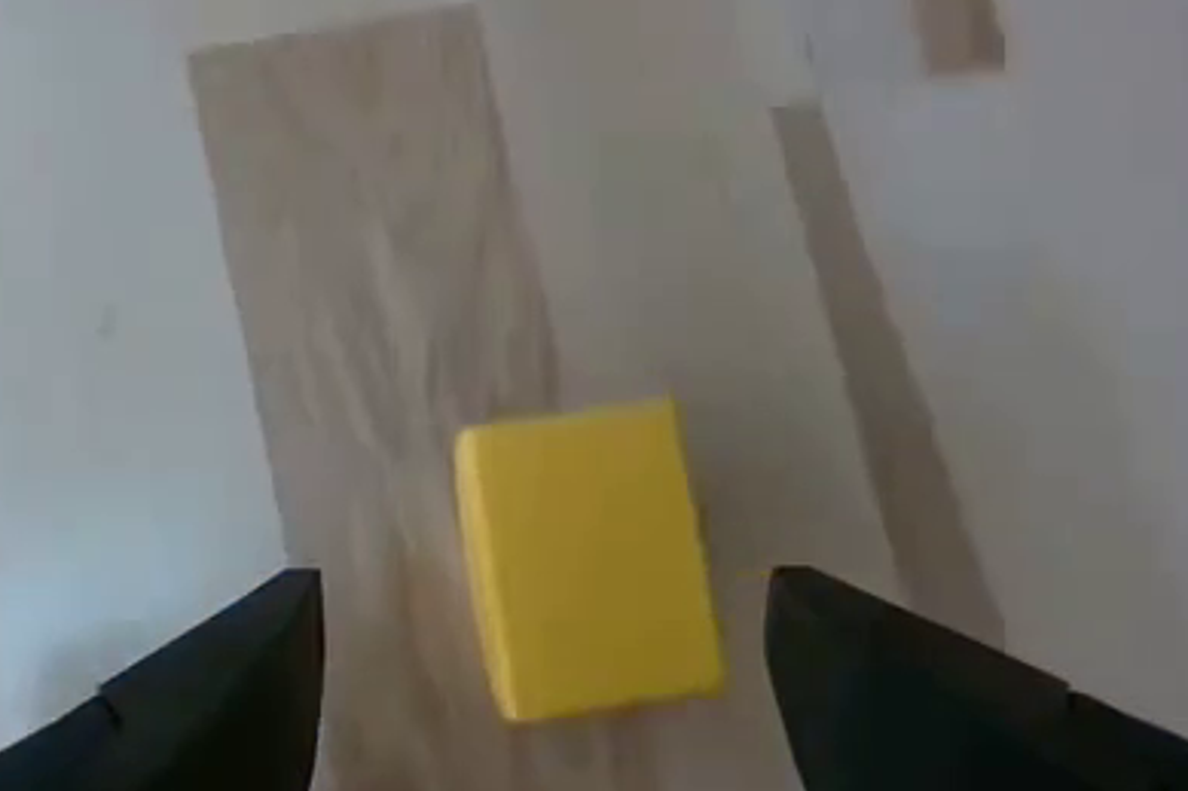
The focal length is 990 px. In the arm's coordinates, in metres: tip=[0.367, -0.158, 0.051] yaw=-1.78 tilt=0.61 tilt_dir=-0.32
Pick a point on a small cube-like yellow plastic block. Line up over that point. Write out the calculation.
Small cube-like yellow plastic block: at (587, 557)
Spot straight below the gripper: (521, 630)
Error right in the image ≈ 0.008 m
Error up in the image ≈ 0.010 m
Image right, in the arm's axes = (cos(yaw), sin(yaw)) = (cos(-1.78), sin(-1.78)) = (-0.208, -0.978)
Image up, in the arm's axes = (-sin(yaw), cos(yaw)) = (0.978, -0.208)
Move = error right × image right + error up × image up = 0.008 × (-0.208, -0.978) + 0.010 × (0.978, -0.208) = (0.008, -0.010) m
Goal = tip + move = (0.367, -0.158) + (0.008, -0.010) = (0.375, -0.168) m
Distance to move = √(0.008² + (-0.010)²) = 0.013 m
Lined up before the move (within 0.02 m)? 0.013 < 0.02, so yes
